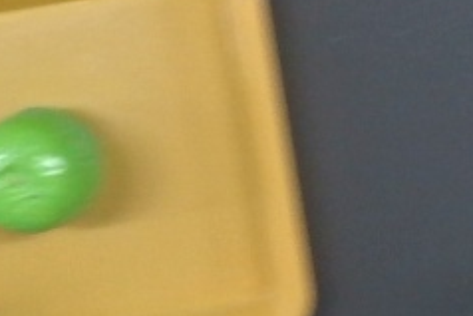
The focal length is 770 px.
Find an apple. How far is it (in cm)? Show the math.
Location: (36, 167)
Edges: (8, 117), (61, 224)
Size in the image = √((61 - 8)² + (224 - 117)²) = 119 px
Actual size ≈ 6.9 cm
Distance = focal length × actual size / size in the image = 770 × 6.9 / 119 = 44.6 cm
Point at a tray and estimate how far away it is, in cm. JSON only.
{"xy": [146, 38], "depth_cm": 49.2}
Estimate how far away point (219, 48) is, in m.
0.495
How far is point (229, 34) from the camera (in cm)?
49.1
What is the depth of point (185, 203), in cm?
50.7
